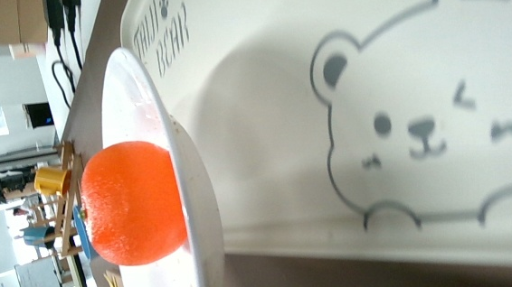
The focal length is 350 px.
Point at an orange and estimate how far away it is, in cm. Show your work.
Pixel: (131, 199)
Endpoints: (118, 143), (144, 264)
Size in the image = √((144 − 118)² + (264 − 143)²) = 124 px
True size ≈ 6.8 cm
Depth = focal length × true size ÷ size in the image = 350 × 6.8 ÷ 124 = 19.2 cm
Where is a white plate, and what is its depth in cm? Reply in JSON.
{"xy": [156, 286], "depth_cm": 26.8}
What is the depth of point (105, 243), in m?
0.181
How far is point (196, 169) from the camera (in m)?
0.157
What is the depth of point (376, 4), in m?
0.152
